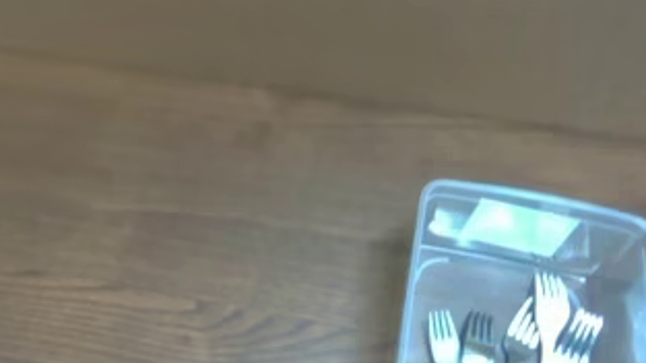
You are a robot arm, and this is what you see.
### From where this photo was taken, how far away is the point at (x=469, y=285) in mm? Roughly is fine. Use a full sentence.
Seen from the camera, the point at (x=469, y=285) lies at a depth of 634mm.

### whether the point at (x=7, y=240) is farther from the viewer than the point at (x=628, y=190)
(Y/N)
N

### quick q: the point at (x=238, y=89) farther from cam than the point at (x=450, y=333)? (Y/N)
Y

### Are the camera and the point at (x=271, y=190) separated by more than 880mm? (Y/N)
N

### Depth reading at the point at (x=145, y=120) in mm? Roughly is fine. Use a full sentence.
Relative to the camera, the point at (x=145, y=120) sits at a depth of 695mm.

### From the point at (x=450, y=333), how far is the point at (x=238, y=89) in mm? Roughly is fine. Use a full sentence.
The straight-line distance between the point at (x=450, y=333) and the point at (x=238, y=89) is 331mm.

